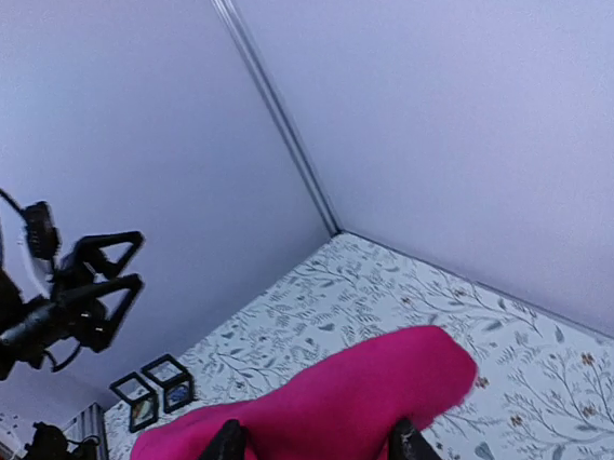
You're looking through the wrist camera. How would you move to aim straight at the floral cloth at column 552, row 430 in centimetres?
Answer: right by 27.6cm and down by 24.2cm
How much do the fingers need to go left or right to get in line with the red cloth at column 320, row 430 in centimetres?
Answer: right by 0.1cm
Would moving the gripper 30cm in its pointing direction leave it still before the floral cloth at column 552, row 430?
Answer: no
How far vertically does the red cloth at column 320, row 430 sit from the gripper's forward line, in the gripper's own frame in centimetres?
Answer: up by 0.4cm
